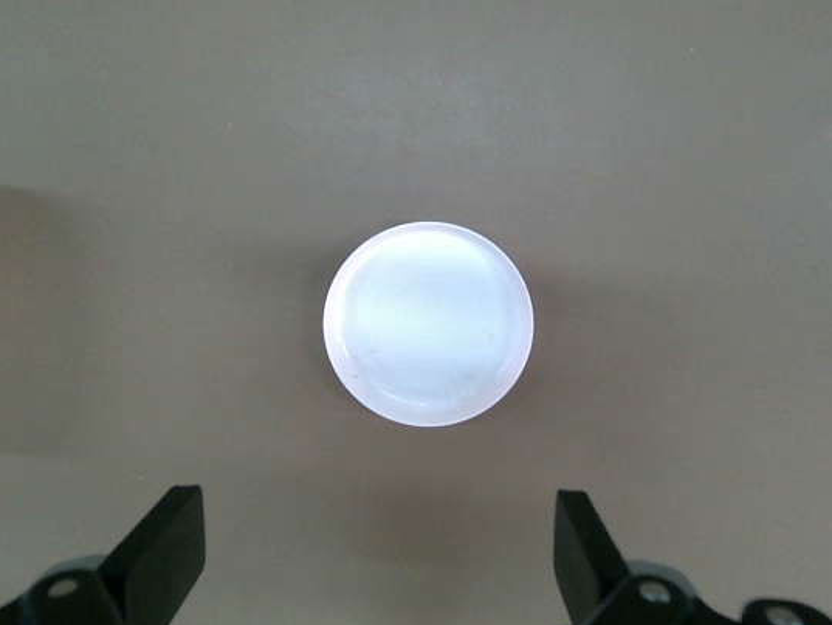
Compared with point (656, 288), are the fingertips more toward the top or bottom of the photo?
The fingertips are nearer the bottom of the photo than point (656, 288).

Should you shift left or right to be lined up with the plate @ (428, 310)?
Pretty sure it's right.

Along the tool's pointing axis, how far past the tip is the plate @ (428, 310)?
37.8 cm.

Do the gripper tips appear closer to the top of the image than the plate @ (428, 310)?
No.

